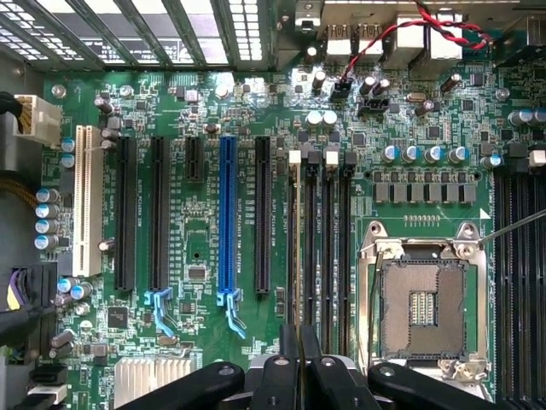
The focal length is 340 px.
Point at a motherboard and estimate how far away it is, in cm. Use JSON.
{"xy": [220, 208], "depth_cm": 19.7}
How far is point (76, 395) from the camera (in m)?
0.200
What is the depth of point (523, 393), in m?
0.196
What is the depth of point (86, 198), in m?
0.190
